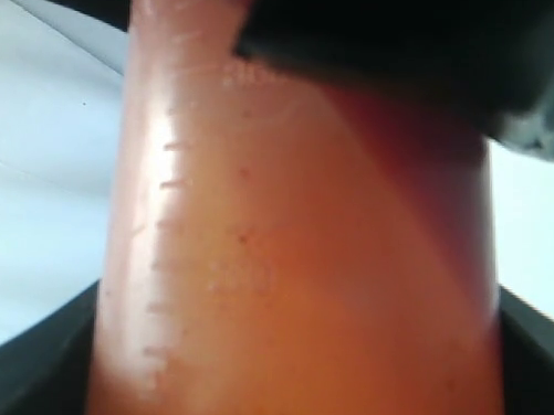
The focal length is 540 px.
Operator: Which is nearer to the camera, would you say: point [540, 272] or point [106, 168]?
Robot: Point [540, 272]
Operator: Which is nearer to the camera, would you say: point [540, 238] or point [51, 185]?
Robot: Point [540, 238]
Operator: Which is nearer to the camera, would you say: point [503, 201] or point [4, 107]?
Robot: Point [503, 201]
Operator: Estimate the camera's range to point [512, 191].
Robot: 31.0 centimetres
